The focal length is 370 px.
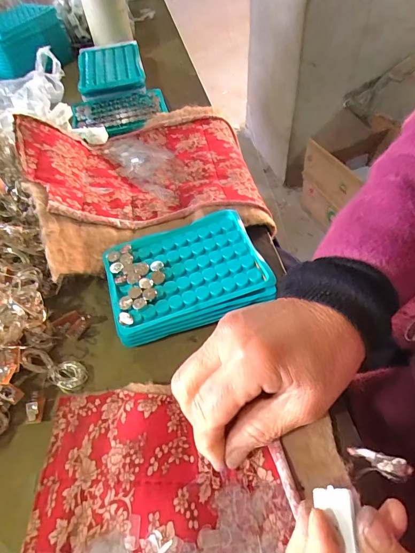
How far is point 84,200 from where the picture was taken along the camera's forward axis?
0.372 metres

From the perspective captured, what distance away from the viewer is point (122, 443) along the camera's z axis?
0.241m

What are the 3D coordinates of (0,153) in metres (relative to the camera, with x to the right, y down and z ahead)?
(-0.228, -0.135, 0.402)

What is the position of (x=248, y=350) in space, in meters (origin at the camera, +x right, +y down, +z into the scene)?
(0.022, 0.040, 0.198)

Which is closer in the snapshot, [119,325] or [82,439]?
[82,439]

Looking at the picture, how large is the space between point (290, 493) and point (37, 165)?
386mm

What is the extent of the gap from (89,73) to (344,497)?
609 mm

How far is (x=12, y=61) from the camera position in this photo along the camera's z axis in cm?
60.0

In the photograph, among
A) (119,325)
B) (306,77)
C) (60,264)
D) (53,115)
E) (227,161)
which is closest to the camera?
(119,325)

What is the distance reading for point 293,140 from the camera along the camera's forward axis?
1.301 meters

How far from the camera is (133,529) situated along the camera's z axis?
21.4 centimetres

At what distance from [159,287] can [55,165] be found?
204mm

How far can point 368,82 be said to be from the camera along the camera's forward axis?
116.4 cm

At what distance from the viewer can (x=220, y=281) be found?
0.306 m

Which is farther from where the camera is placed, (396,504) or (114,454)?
(114,454)

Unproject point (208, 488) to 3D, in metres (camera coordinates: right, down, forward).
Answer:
(0.001, 0.134, 0.232)

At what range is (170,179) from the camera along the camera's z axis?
41.9 cm

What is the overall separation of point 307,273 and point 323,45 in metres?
1.065

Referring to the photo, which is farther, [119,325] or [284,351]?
[119,325]

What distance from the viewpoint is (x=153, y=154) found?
448 mm

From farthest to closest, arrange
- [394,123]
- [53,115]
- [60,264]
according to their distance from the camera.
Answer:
[394,123], [53,115], [60,264]

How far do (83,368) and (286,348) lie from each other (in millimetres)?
169

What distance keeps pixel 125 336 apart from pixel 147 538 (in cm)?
13.1
